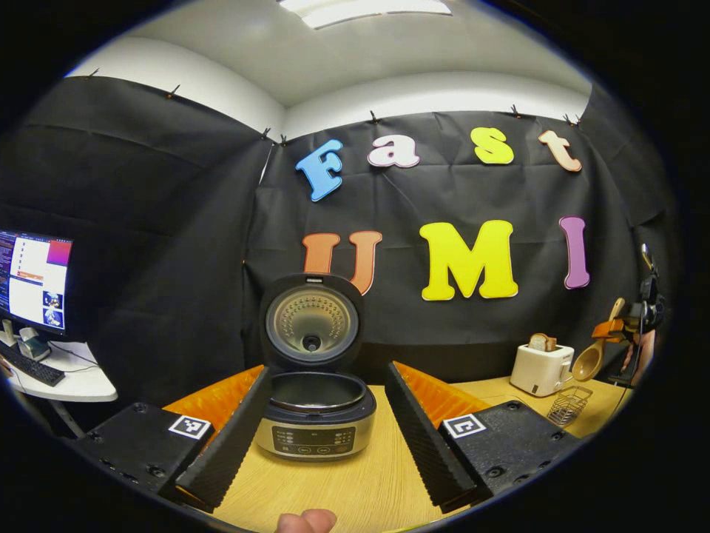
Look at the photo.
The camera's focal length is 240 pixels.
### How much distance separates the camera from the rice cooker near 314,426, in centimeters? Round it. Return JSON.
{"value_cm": 25}

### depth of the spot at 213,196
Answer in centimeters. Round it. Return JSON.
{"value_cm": 83}

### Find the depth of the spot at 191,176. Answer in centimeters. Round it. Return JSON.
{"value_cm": 72}

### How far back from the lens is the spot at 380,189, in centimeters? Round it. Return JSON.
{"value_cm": 89}

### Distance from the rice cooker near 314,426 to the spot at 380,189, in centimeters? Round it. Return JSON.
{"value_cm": 89}

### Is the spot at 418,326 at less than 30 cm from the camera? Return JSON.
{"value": false}

